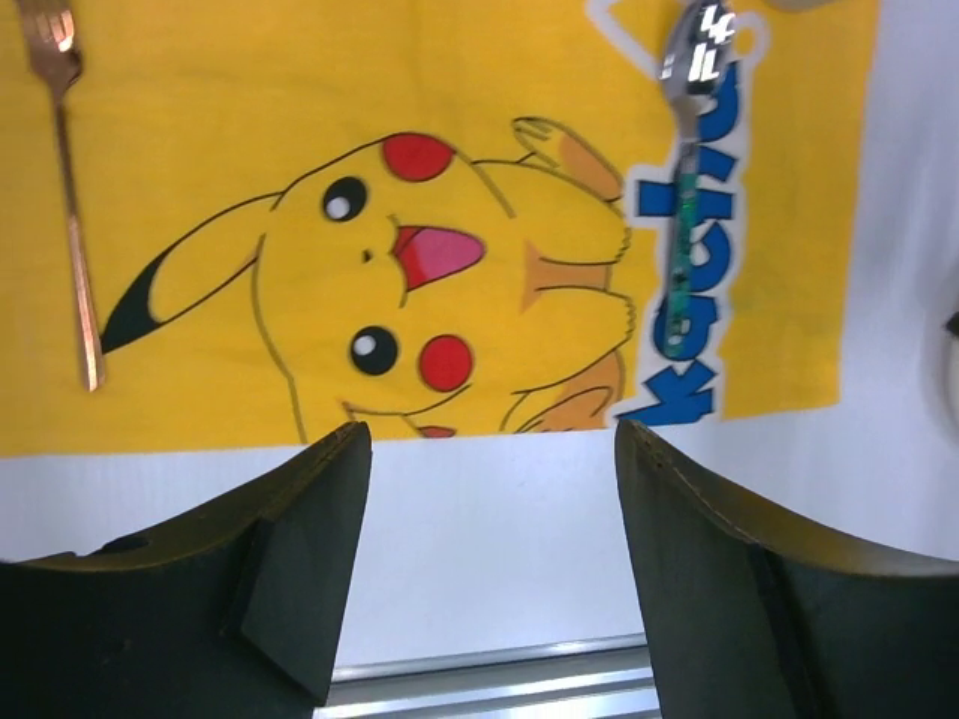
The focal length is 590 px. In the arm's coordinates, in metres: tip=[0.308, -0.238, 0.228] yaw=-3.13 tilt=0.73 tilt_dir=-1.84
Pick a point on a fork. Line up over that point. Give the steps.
Fork: pixel (65, 66)
Spot straight below the gripper: (409, 334)
Gap right in the image ≈ -0.166 m
Gap up in the image ≈ 0.140 m
Image right, in the arm's axes = (cos(yaw), sin(yaw)) = (cos(-3.13), sin(-3.13)) = (-1.000, -0.012)
Image up, in the arm's axes = (-sin(yaw), cos(yaw)) = (0.012, -1.000)
Move = gap right × image right + gap up × image up = -0.166 × (-1.000, -0.012) + 0.140 × (0.012, -1.000) = (0.168, -0.138) m
Target = tip + move = (0.308, -0.238) + (0.168, -0.138) = (0.476, -0.376) m
Distance to move = √(0.168² + (-0.138)²) = 0.217 m
Lined up to begin with (within 0.02 m)? 0.217 ≥ 0.02, so no
